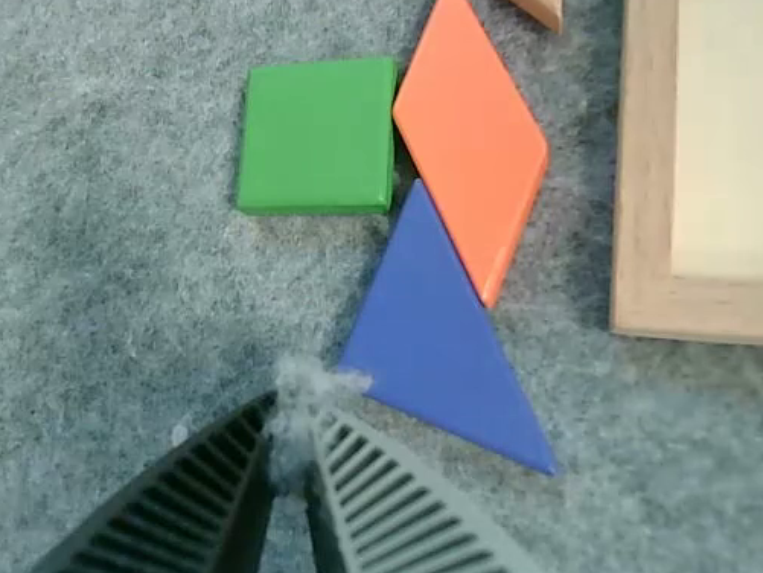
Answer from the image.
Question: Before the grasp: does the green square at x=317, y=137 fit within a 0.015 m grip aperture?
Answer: no

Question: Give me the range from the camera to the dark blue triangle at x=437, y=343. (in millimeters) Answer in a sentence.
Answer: The dark blue triangle at x=437, y=343 has a depth from the camera of 138 mm.

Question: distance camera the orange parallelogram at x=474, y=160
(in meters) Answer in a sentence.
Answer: The range from the camera to the orange parallelogram at x=474, y=160 is 0.143 m.

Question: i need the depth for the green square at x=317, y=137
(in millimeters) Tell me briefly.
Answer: The depth of the green square at x=317, y=137 is 156 mm.

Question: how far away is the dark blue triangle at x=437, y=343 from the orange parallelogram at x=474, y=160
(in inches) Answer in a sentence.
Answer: The 3D distance between the orange parallelogram at x=474, y=160 and the dark blue triangle at x=437, y=343 comes to 1.5 in.

